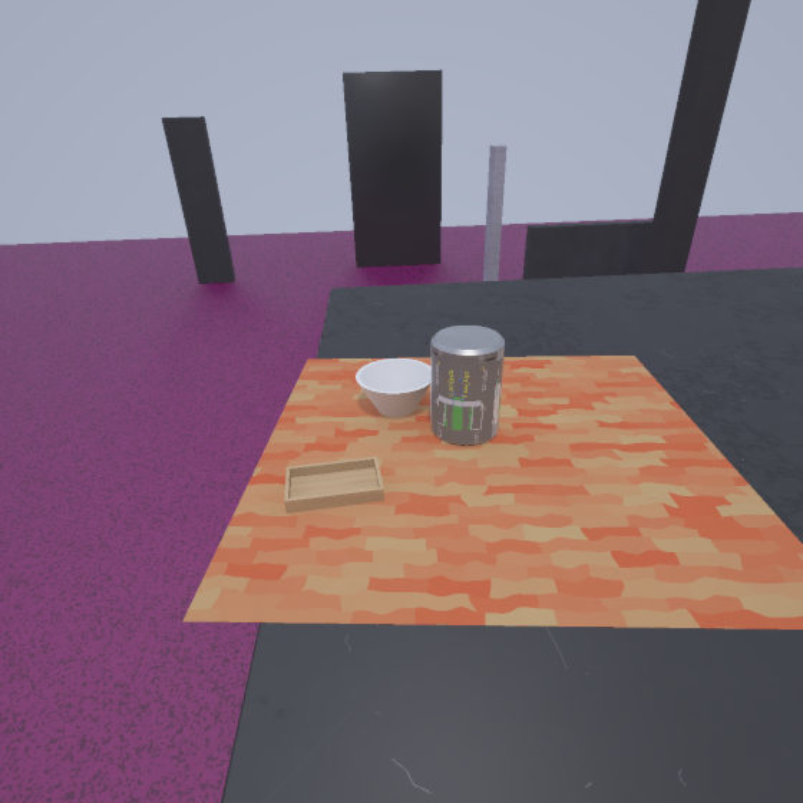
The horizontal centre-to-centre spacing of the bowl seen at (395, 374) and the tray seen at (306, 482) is 161 millimeters.
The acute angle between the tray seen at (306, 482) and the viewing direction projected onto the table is 82 deg.
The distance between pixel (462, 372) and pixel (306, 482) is 184 millimeters.
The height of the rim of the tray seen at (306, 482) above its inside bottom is 11 millimeters.
